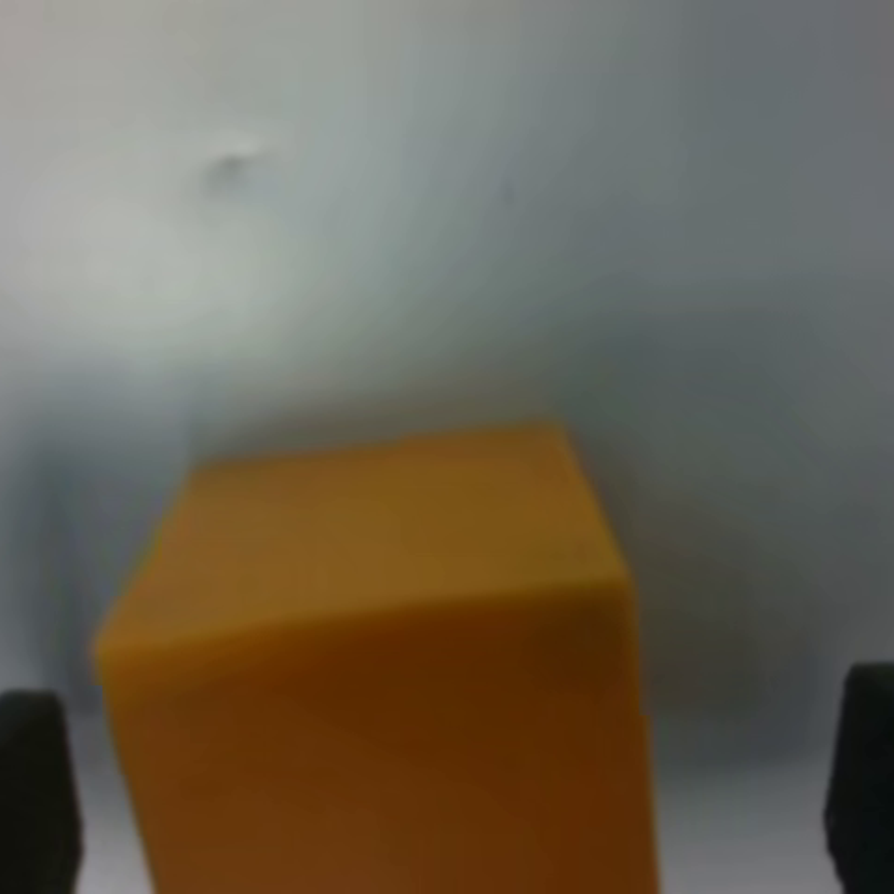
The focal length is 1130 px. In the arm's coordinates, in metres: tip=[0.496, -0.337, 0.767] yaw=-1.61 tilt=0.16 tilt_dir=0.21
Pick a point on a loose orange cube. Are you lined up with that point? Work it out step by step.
Loose orange cube: at (384, 652)
Spot straight below the gripper: (427, 730)
Error right in the picture ~ -0.004 m
Error up in the picture ~ 0.021 m
Picture right, in the arm's axes = (cos(yaw), sin(yaw)) = (cos(-1.61), sin(-1.61)) = (-0.039, -0.999)
Picture up, in the arm's axes = (-sin(yaw), cos(yaw)) = (0.999, -0.039)
Move = error right * picture right + error up * picture up = -0.004 * (-0.039, -0.999) + 0.021 * (0.999, -0.039) = (0.021, 0.003) m
Target = tip + move = (0.496, -0.337) + (0.021, 0.003) = (0.517, -0.334) m
Distance to move = sqrt(0.021**2 + 0.003**2) = 0.021 m
Lined up (within 0.02 m)? 0.021 >= 0.02, so no
